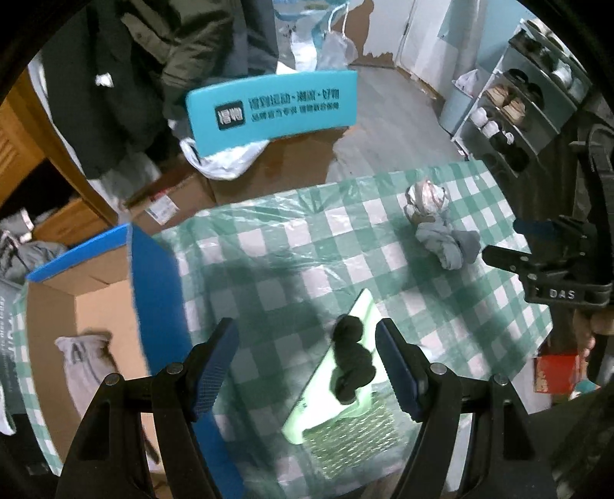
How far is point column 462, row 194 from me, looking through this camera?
about 35.4cm
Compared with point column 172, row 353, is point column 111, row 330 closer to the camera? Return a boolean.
false
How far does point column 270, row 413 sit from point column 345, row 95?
about 55.7cm
